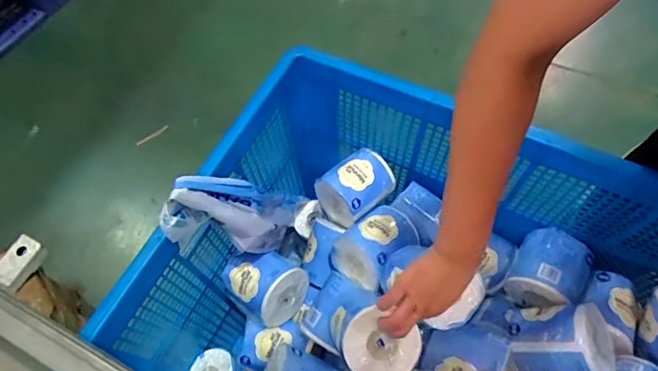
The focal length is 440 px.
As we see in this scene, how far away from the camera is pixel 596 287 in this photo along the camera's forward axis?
700 mm

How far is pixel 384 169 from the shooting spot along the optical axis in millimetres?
763

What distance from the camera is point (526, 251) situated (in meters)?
0.72

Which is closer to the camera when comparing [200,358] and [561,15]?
[561,15]

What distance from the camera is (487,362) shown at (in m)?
0.62

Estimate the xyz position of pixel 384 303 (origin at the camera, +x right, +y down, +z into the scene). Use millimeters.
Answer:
(66, 140, 515)

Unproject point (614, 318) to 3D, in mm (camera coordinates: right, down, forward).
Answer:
(435, 202, 664)

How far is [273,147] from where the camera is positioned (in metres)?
0.75

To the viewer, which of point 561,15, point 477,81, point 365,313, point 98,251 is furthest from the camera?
point 98,251

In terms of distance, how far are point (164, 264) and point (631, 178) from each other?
60.3cm

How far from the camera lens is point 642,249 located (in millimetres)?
663

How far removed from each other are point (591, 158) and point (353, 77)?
33.8 centimetres

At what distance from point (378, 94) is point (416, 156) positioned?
14.6 centimetres

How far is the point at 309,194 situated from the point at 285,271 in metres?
0.32

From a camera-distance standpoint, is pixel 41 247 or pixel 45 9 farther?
pixel 45 9

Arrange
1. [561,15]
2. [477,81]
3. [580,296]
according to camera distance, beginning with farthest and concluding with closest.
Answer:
[580,296], [477,81], [561,15]

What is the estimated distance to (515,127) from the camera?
0.40m

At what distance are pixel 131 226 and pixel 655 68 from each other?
4.964ft

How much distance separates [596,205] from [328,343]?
440 millimetres

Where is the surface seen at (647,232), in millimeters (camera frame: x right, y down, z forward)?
(456, 67, 626)

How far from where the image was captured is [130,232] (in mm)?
1095

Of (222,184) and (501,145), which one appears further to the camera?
(222,184)

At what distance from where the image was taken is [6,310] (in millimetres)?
301
